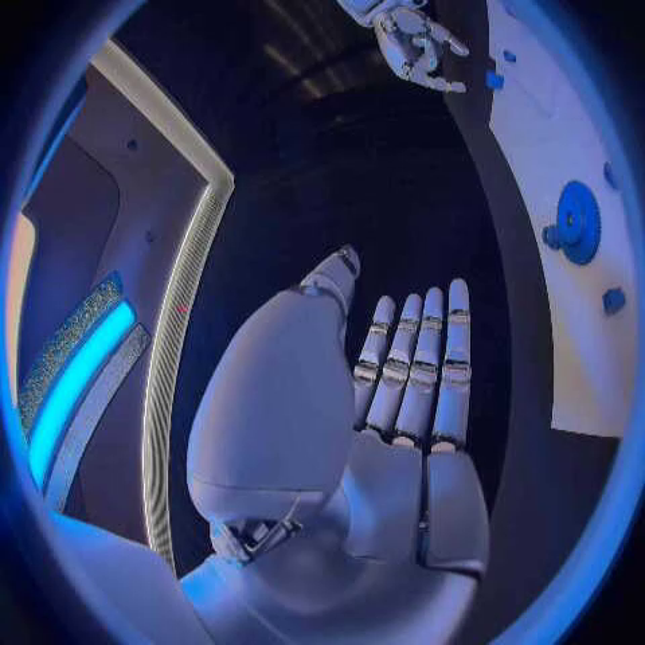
What's the distance from my viewpoint to the point at (184, 282)?
A: 108cm
B: 23cm
C: 49cm
=> A
